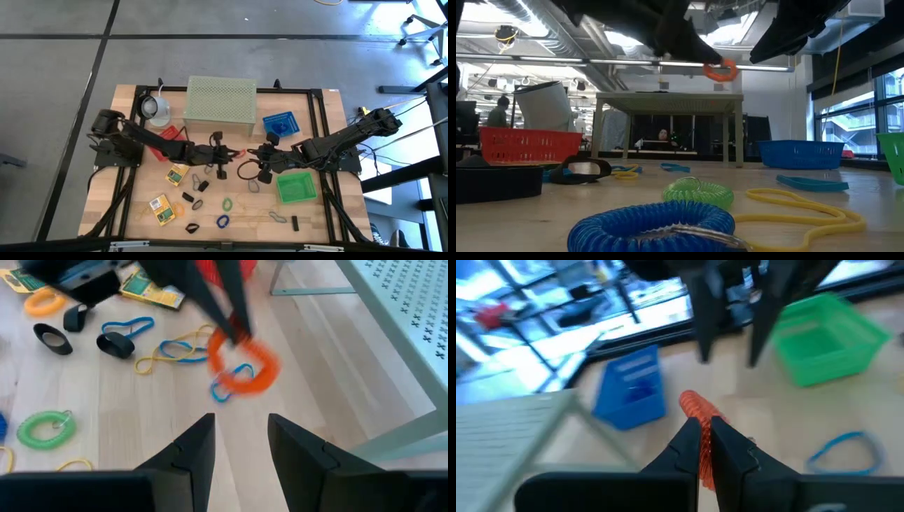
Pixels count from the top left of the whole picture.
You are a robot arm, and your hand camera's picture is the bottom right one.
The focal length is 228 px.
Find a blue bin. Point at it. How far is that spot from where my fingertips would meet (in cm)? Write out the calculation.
Where the fingertips would meet: pixel (703, 427), depth ≈ 11.0 cm
Blue bin: pixel (633, 387), depth ≈ 46.0 cm
Ahead = object depth - fingertip depth = 46.0 - 11.0 = 35.0 cm
Right of the fingertips ≈ -10.9 cm
Down from the fingertips ≈ -2.0 cm
Distance = sqrt(ahead^2 + right^2 + down^2) = sqrt(35.0^2 + (-10.9)^2 + (-2.0)^2) = 36.7 cm
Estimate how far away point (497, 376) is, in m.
3.209
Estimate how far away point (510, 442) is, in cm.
18.7
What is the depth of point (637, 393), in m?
0.441
